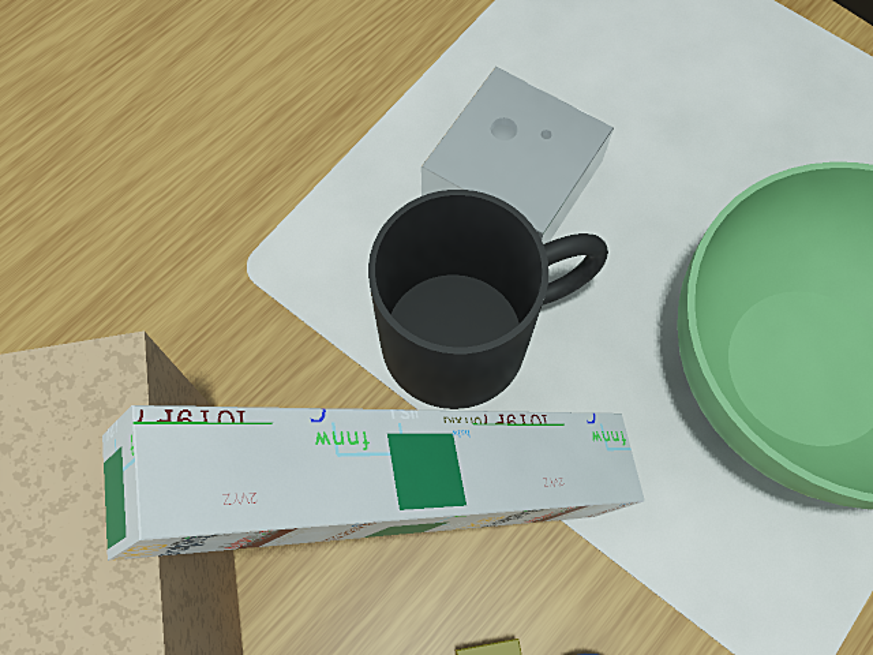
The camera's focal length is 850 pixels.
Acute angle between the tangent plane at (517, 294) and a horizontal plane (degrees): 89
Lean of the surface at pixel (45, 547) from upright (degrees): 90
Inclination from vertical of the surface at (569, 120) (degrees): 90
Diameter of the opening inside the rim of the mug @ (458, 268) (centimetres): 7
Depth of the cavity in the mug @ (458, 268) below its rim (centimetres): 8
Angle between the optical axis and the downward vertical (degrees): 21
